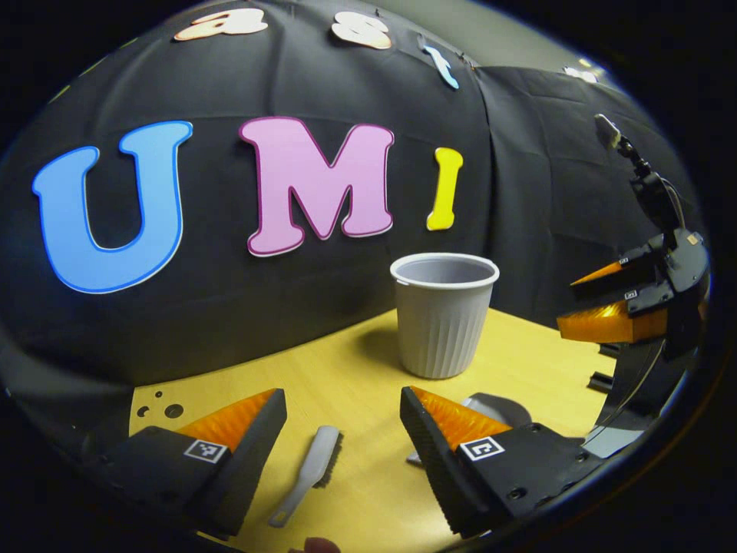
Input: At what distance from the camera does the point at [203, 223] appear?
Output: about 29.8 cm
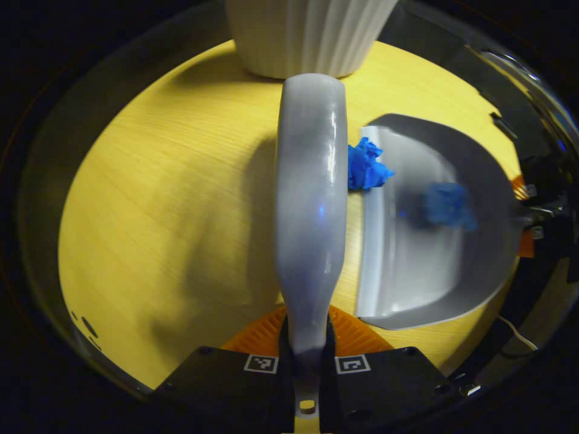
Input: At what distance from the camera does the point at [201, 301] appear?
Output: about 13.6 cm
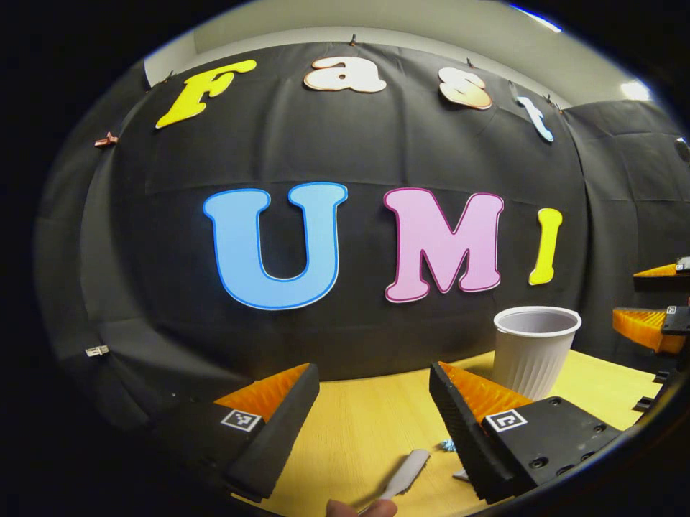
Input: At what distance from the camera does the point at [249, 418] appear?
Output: about 6.6 cm
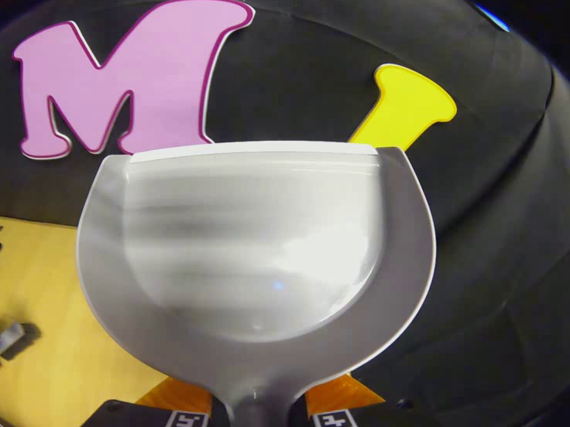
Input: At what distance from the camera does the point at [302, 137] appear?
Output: about 34.5 cm
